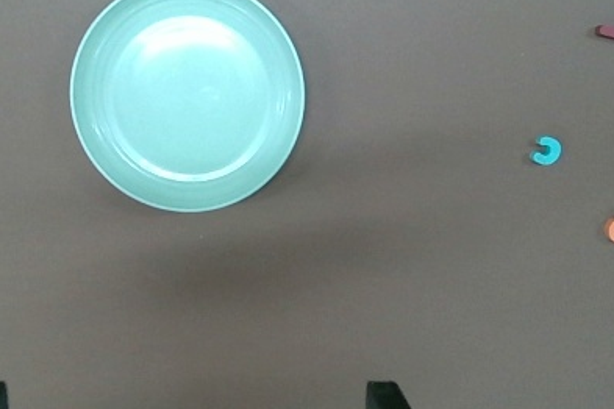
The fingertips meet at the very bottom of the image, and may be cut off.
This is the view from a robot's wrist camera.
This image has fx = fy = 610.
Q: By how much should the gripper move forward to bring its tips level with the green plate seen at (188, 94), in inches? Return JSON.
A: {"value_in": 14.5}
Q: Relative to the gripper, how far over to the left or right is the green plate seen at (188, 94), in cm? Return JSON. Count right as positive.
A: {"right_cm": -2.4}
